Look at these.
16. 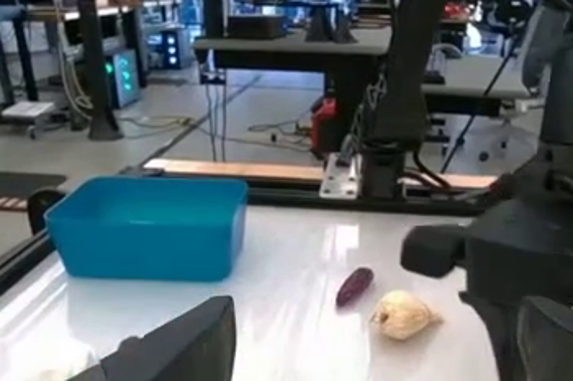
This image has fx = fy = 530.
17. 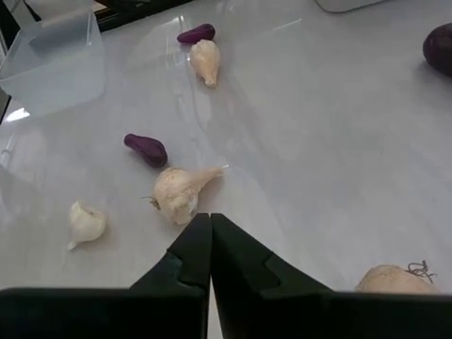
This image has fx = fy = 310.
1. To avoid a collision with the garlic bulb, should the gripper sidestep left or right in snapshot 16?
Left
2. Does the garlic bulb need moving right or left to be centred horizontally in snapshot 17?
Right
